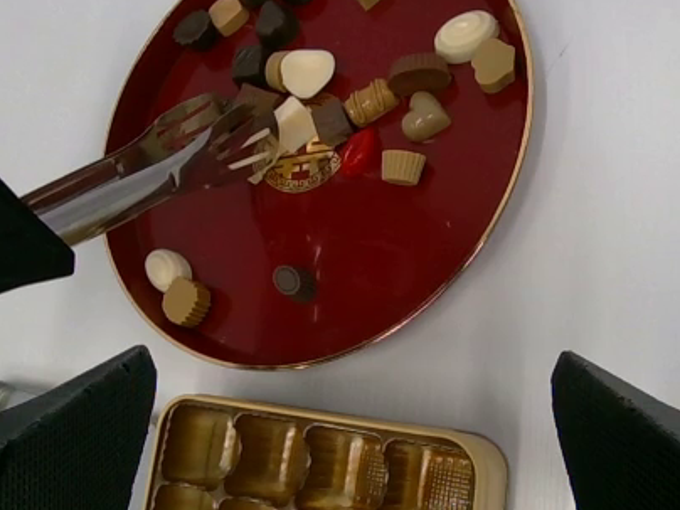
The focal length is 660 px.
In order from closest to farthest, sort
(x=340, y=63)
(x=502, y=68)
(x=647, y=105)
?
(x=647, y=105) < (x=502, y=68) < (x=340, y=63)

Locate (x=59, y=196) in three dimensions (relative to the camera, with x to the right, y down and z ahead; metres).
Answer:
(-0.135, -0.028, 0.322)

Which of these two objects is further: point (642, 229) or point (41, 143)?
point (41, 143)

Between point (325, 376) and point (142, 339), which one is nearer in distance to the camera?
point (325, 376)

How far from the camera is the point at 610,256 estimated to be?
0.330 meters

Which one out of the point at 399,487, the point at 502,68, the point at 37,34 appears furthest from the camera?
the point at 37,34

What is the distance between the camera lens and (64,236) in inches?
12.68

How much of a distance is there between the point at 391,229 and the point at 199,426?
15.5 centimetres

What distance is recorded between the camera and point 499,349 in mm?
343

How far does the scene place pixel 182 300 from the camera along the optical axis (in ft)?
1.373

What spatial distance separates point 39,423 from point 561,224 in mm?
298

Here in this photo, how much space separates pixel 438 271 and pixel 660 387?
127 mm

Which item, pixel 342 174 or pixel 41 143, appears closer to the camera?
pixel 342 174

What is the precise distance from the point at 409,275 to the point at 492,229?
0.056 metres

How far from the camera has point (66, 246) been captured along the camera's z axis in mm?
315

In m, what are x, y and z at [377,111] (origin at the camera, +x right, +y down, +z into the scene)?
(0.023, -0.086, 0.402)

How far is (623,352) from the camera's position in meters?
0.315

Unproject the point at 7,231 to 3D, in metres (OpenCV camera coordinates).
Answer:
(-0.143, -0.010, 0.287)

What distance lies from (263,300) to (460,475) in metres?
0.163

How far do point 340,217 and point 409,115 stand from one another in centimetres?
7.3

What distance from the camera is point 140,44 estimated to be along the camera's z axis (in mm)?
535

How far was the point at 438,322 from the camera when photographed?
361mm

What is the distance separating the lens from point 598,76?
359 mm
